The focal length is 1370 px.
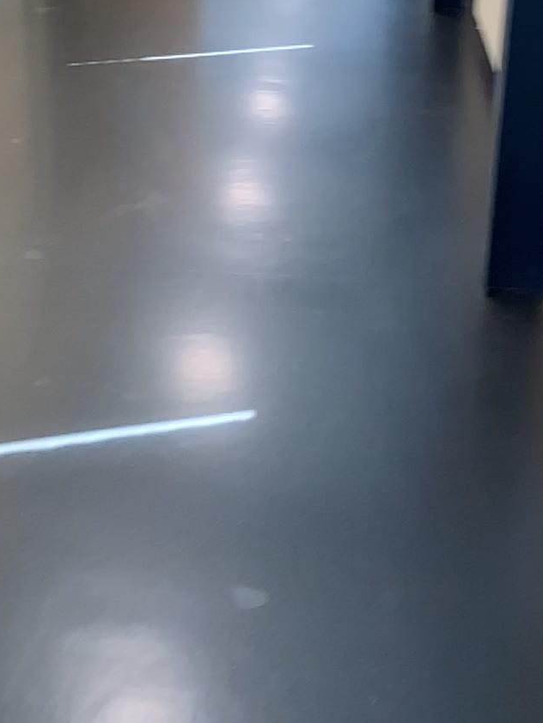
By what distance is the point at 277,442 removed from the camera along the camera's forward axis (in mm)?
3031

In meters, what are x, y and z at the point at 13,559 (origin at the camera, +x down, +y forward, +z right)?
(0.37, 2.63, -0.49)

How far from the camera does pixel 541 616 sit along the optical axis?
253cm

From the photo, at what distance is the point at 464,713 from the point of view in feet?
7.57

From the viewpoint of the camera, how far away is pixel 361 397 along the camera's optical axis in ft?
10.5

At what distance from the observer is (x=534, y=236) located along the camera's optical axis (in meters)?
3.70

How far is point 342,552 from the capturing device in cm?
269

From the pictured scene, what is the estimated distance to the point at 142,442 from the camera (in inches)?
119

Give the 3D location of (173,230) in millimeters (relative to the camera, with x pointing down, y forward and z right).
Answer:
(-386, 4043, -285)

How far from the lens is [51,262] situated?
3830mm

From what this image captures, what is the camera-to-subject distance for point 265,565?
265cm

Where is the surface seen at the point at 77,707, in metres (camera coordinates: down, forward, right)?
(0.56, 2.29, -0.32)
